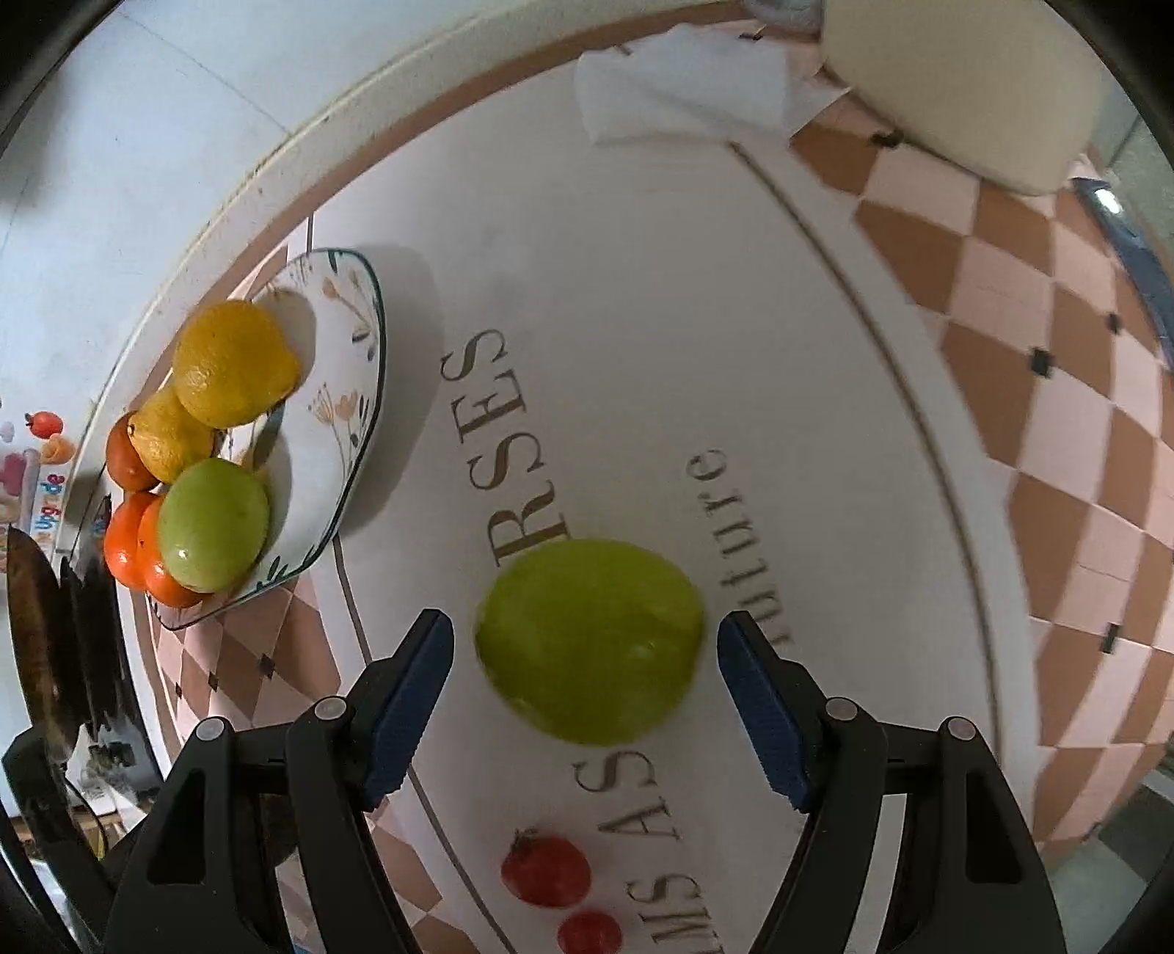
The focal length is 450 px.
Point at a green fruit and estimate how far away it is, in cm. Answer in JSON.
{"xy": [588, 630], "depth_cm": 9.6}
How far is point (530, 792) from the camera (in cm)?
14.1
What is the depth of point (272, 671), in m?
0.184
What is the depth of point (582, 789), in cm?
13.6
